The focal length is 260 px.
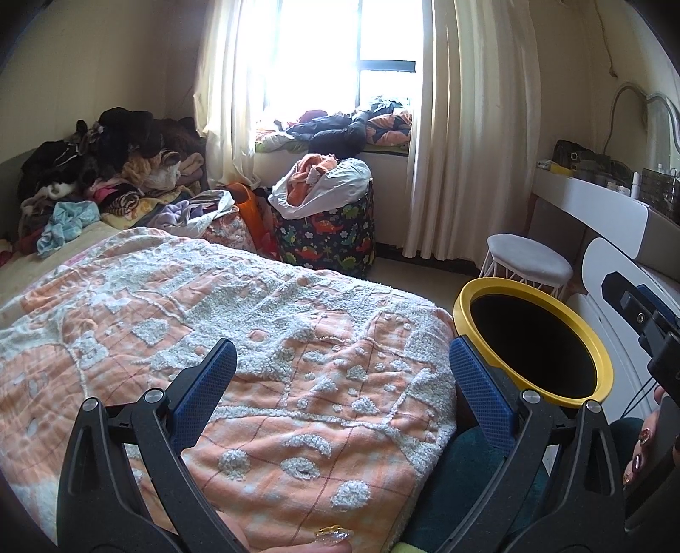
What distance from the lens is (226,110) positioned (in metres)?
1.336

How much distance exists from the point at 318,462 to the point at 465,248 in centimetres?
139.5

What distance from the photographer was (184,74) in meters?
1.514

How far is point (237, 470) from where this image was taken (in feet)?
0.474

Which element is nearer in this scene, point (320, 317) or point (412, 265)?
point (320, 317)

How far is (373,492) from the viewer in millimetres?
142

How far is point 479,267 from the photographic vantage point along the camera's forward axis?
132.6 cm

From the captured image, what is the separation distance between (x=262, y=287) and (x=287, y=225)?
0.898 metres

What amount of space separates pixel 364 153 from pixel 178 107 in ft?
5.747

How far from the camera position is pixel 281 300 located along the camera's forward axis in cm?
36.1

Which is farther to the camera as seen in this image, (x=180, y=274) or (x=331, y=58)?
(x=331, y=58)

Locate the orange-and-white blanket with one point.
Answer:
(237, 353)

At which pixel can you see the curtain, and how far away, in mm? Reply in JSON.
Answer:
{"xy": [472, 127], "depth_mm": 1028}

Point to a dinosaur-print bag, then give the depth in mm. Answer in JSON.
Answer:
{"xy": [327, 232], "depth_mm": 1168}

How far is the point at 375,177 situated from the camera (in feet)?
4.556

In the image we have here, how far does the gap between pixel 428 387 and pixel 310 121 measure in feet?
5.481

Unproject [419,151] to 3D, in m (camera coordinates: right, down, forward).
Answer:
(0.383, -0.571, 1.118)

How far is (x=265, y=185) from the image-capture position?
5.573 ft

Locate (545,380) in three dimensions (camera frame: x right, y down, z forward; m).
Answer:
(0.346, 0.184, 0.309)

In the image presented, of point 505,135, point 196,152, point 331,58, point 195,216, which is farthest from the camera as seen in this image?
point 331,58
